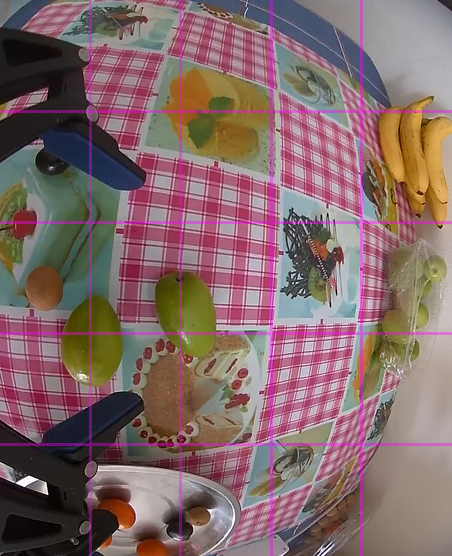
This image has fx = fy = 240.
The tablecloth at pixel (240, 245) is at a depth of 18.8 cm.
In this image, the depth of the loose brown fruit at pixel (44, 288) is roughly 11.4 cm.
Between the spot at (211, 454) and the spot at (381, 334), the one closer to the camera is the spot at (211, 454).
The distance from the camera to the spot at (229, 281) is 18.5 cm.
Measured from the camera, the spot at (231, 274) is 18.6 cm away.
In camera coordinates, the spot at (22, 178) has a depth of 11.6 cm.
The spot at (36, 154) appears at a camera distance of 11.9 cm.
